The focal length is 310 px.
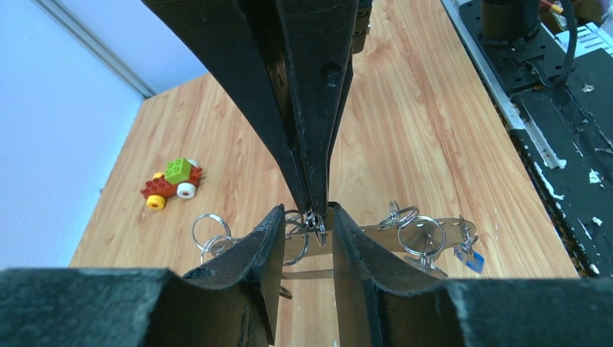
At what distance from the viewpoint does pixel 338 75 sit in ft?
0.339

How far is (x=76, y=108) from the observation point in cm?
65.3

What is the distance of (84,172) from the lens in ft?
2.080

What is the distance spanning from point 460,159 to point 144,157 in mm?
587

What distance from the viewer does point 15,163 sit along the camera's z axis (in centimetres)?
53.0

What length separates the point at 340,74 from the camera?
10.3cm

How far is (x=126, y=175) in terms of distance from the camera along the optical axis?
2.075 ft

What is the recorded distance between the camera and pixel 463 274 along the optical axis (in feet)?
0.933

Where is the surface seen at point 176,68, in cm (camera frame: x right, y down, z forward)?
(-34.6, -27.7, 79.5)

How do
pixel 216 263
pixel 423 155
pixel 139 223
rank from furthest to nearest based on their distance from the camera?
pixel 139 223
pixel 423 155
pixel 216 263

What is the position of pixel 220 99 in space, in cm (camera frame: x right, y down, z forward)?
(-18.6, -15.7, 63.7)

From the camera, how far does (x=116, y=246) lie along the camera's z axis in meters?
0.519

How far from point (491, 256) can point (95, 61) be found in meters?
0.874

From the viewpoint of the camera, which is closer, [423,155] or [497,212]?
[497,212]

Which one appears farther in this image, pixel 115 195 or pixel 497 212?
pixel 115 195

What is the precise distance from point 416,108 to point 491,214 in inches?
6.78

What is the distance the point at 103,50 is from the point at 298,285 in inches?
29.40

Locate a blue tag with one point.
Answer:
(468, 257)
